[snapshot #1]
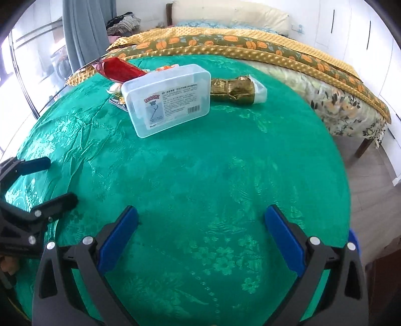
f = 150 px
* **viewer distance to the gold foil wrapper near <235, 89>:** 0.184m
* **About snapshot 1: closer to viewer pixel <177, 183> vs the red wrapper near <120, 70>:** pixel <177, 183>
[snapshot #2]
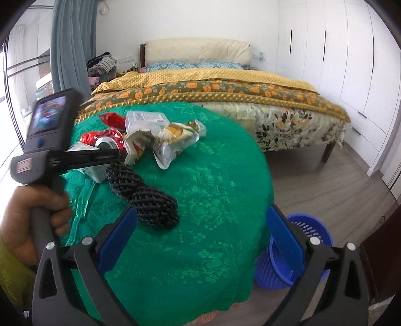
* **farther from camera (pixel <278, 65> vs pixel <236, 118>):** pixel <278, 65>
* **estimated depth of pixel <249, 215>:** 0.200m
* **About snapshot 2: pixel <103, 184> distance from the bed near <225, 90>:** 0.597m
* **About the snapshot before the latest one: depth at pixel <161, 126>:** 0.158m
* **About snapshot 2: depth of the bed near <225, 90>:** 0.613m
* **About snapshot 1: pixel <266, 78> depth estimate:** 0.268m
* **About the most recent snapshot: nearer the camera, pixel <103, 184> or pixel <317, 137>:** pixel <103, 184>
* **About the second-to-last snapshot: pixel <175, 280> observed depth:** 0.081m
